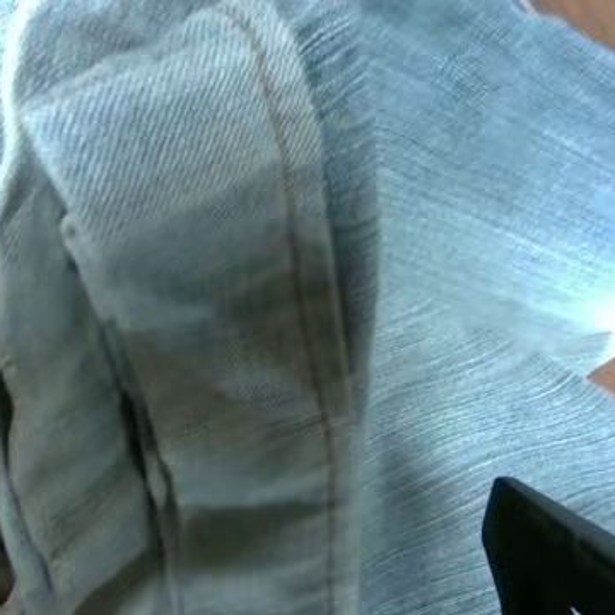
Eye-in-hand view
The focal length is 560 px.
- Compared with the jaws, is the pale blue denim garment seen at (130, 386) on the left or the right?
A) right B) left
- B) left
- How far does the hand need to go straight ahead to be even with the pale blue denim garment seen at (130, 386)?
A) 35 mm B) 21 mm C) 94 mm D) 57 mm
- A) 35 mm
